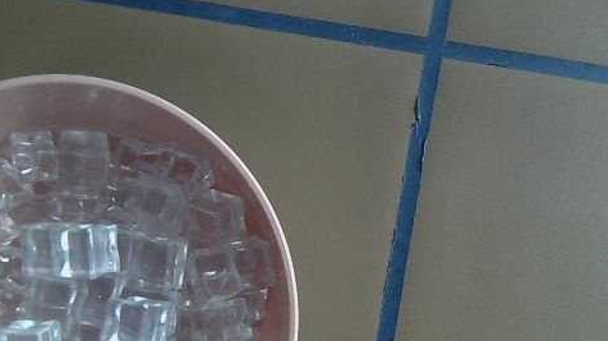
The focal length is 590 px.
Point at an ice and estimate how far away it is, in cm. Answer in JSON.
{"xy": [33, 148], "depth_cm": 28.6}
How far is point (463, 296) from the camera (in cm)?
34.1
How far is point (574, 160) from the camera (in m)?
0.338
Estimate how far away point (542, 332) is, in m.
0.340
